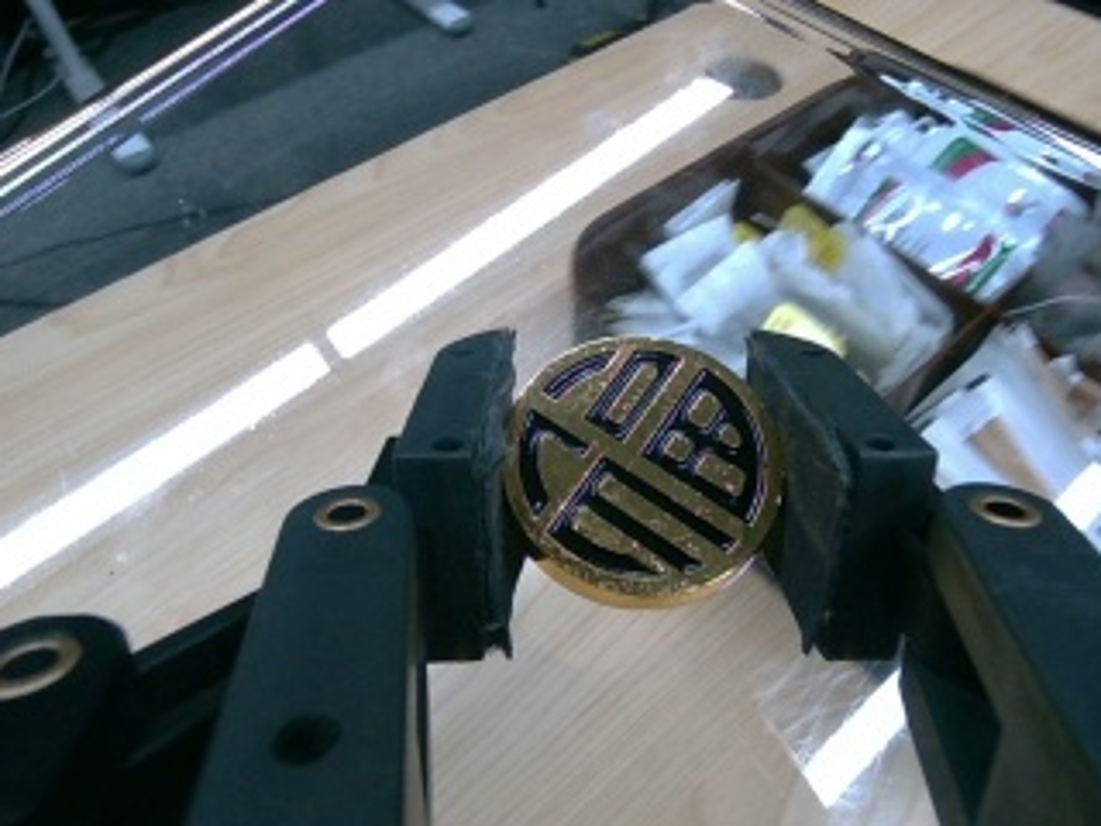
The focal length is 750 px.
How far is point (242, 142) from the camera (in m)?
1.478
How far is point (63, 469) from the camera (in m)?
0.295
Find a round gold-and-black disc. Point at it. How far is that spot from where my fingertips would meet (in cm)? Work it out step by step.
Where the fingertips would meet: pixel (646, 456), depth ≈ 11.2 cm
Round gold-and-black disc: pixel (641, 473), depth ≈ 9.4 cm
Forward = object depth - fingertip depth = 9.4 - 11.2 = -1.8 cm
Right of the fingertips ≈ -0.2 cm
Down from the fingertips ≈ 0.1 cm
Total distance = √(forward² + right² + down²) = √((-1.8)² + (-0.2)² + 0.1²) = 1.8 cm
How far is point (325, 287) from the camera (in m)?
0.358
